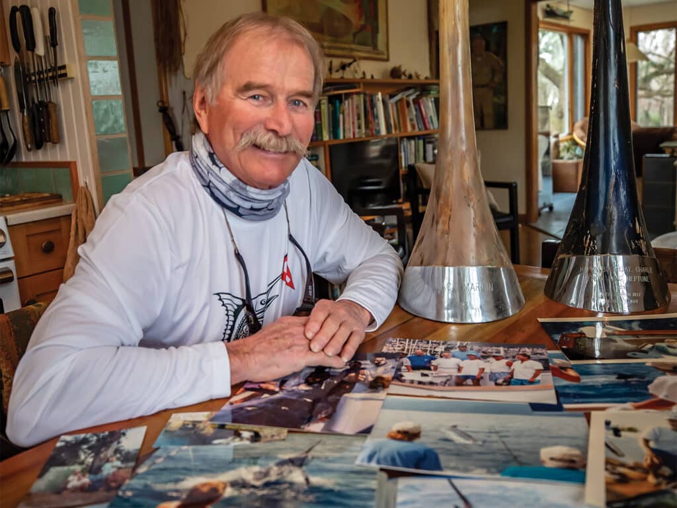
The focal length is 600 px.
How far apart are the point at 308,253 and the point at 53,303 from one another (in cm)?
63

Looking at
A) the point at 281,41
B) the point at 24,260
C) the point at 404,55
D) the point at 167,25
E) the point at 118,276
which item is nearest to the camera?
the point at 118,276

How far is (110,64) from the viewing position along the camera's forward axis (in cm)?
261

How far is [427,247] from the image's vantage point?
3.57 ft

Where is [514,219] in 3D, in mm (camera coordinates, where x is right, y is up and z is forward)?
(1164, 225, 3961)

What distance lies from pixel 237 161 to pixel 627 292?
29.6 inches

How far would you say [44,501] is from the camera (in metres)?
0.60

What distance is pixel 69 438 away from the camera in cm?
73

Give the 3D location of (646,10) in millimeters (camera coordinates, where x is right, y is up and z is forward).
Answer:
(5360, 4243, 10438)

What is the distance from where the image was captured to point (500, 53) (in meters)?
6.35

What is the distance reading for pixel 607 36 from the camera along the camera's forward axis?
103cm

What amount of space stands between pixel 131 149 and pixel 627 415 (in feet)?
11.1

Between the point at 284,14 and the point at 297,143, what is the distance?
2.92 metres

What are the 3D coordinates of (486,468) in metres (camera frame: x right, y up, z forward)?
(0.15, -0.22, 0.60)

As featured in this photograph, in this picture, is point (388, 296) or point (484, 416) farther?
point (388, 296)

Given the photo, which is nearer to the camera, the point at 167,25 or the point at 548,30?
the point at 167,25

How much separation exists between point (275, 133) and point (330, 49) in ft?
11.0

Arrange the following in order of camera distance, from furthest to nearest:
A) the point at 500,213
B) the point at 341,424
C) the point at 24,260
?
the point at 500,213
the point at 24,260
the point at 341,424

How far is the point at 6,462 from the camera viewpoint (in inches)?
27.1

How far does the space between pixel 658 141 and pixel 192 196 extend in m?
7.85

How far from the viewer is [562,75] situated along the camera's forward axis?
31.1 ft

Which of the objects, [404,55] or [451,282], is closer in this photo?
[451,282]

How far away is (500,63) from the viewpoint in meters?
6.36
